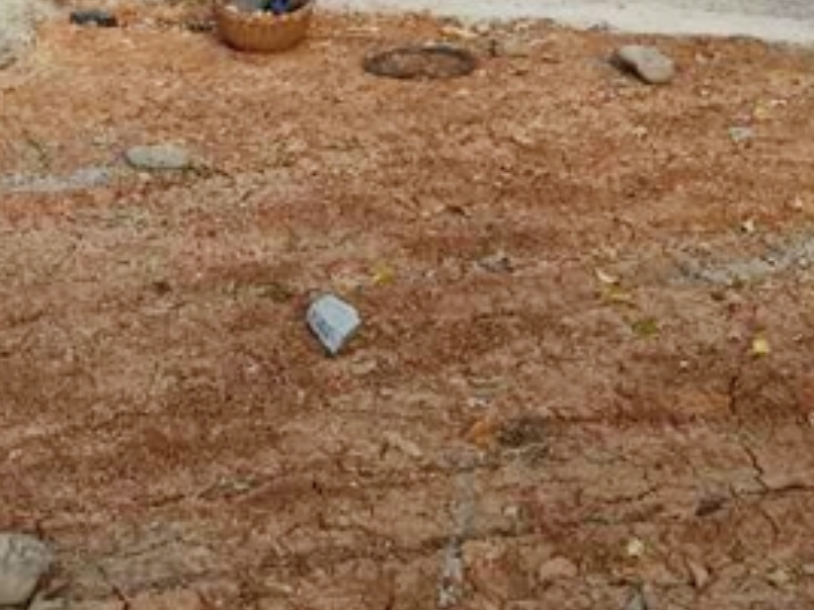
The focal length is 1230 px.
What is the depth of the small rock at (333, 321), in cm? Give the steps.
Edges: (310, 301), (350, 341)
Actual size: about 17.0 cm
Size in the image = sqrt((350 - 310)^2 + (341 - 301)^2) = 57 px
Depth = focal length * actual size / size in the image = 1230 * 17.0 / 57 = 366.8 cm
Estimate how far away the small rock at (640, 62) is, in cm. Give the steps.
Edges: (618, 47), (674, 79)
Actual size: about 30.2 cm
Size in the image = sqrt((674 - 618)^2 + (79 - 47)^2) = 64 px
Depth = focal length * actual size / size in the image = 1230 * 30.2 / 64 = 580.4 cm
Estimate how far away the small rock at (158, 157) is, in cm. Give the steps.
Edges: (123, 157), (192, 157)
Actual size: about 27.5 cm
Size in the image = 192 - 123 = 69 px
Depth = focal length * actual size / size in the image = 1230 * 27.5 / 69 = 490.2 cm
